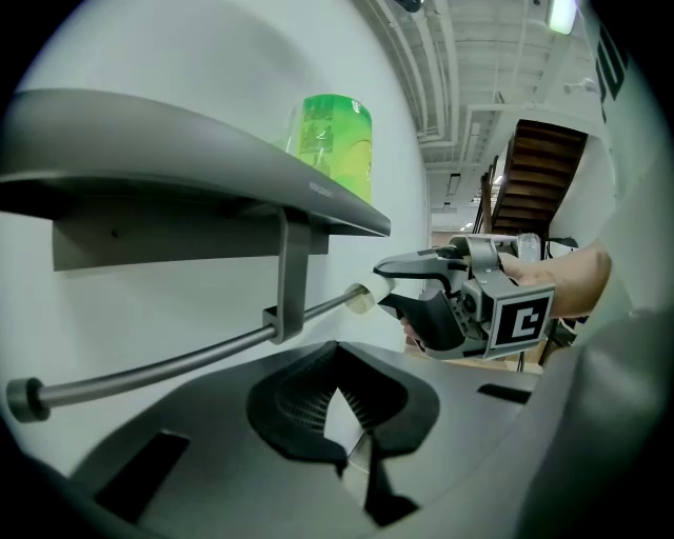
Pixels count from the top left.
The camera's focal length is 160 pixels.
Input: How far from the camera would you say the point at <316, 233> is? (Unit: inches) Roughly is fine.
Output: Estimated at 8 in.
Input: closer to camera: the point at <201, 236> or the point at <324, 215>?
Output: The point at <324, 215> sits closer.
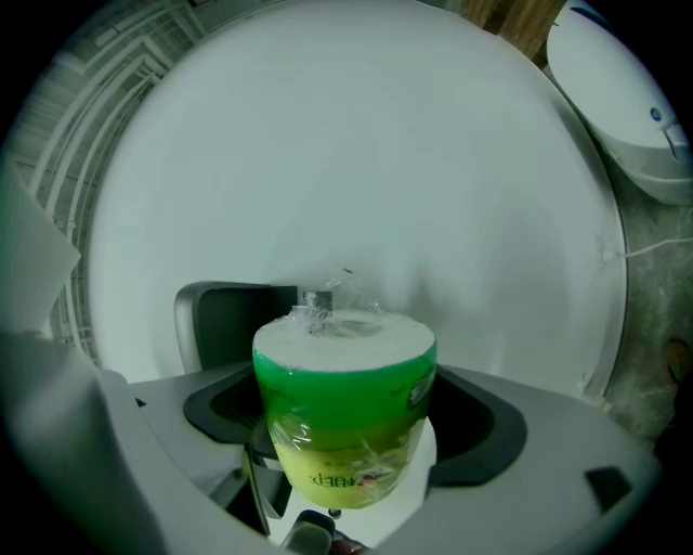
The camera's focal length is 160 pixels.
Input: How far from the camera would you say the green-wrapped new roll at pixel <345, 417> is? (Unit: inches) Roughly is fine.
Output: Estimated at 2 in.
Input: closer to camera: the point at <371, 176> or the point at <217, 315>?
Output: The point at <217, 315> sits closer.
